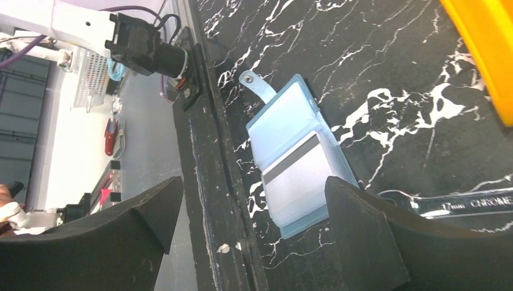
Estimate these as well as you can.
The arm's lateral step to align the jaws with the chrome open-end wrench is 6.3 inches to the right.
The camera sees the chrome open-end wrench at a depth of 6.6 inches.
